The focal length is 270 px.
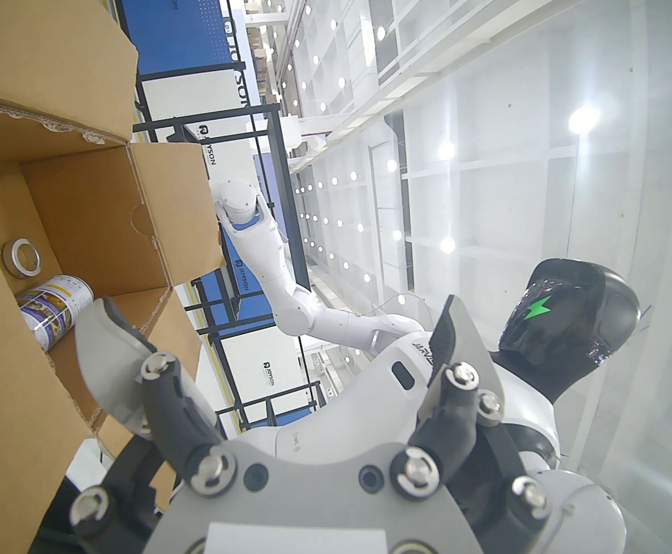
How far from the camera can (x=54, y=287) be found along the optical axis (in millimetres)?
286

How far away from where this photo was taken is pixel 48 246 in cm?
35.1

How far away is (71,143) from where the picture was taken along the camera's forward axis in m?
0.276

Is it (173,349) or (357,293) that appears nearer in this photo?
(173,349)

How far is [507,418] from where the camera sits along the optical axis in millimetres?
373

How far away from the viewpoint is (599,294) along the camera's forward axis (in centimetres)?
44.3

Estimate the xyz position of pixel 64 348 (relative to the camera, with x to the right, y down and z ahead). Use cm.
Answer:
(-31.5, 8.2, 27.4)

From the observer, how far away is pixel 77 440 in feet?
0.501

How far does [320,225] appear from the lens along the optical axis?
7.446m

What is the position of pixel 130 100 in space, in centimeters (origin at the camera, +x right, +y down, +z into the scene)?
(-26.9, -23.4, 32.8)

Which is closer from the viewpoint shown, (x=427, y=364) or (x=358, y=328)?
(x=427, y=364)

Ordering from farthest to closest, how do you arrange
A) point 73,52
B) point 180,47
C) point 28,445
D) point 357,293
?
point 357,293, point 180,47, point 73,52, point 28,445

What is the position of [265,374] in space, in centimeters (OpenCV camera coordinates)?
(-97.2, 134.0, 360.6)

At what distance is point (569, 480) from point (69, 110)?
0.638 meters

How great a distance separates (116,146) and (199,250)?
203mm

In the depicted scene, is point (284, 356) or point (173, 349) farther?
point (284, 356)

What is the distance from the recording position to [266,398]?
1659 millimetres

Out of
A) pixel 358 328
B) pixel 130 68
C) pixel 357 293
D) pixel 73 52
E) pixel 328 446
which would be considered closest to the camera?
pixel 73 52

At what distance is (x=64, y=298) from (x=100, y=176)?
0.185 meters

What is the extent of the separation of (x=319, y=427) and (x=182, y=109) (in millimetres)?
3229

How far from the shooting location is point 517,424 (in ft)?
1.215

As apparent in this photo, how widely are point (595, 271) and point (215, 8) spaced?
3.533 metres

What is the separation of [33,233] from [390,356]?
60.3cm
